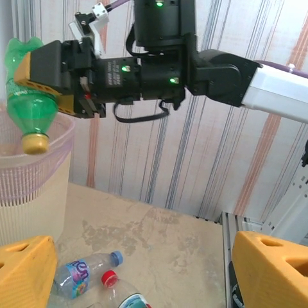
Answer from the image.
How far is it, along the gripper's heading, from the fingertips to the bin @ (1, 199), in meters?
about 0.268 meters
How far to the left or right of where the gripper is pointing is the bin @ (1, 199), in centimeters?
left: 23.4 centimeters
